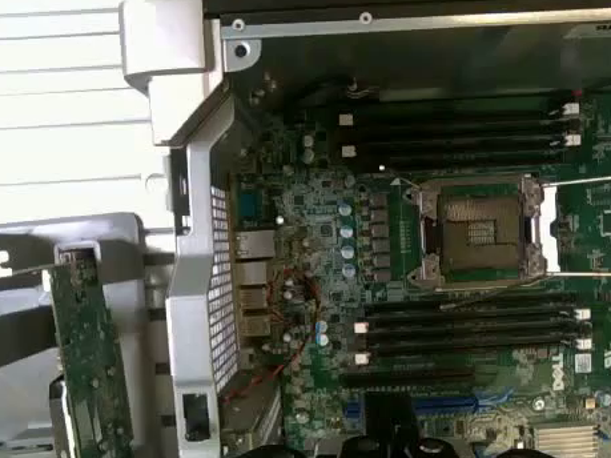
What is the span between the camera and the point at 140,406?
38.0cm

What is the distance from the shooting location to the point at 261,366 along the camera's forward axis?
0.35m

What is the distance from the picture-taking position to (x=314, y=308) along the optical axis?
1.172 ft

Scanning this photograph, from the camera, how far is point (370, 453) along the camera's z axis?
0.10 meters

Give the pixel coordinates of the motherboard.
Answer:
(479, 284)

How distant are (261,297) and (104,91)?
7.49 inches

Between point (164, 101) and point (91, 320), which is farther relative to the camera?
point (91, 320)

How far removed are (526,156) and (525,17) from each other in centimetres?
15.9

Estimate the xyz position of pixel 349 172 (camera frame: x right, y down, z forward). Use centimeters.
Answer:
(3.0, -3.8, 35.6)

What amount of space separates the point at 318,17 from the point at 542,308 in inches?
9.62

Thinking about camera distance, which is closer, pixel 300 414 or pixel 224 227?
pixel 224 227

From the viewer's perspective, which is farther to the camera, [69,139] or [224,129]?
[69,139]

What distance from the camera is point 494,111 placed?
349 millimetres

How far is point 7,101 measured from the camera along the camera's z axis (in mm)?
399

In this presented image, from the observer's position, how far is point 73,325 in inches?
12.35

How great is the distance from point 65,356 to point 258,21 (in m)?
0.21

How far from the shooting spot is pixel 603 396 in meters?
0.34

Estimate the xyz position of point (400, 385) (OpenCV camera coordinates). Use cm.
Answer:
(6.5, 10.7, 35.0)
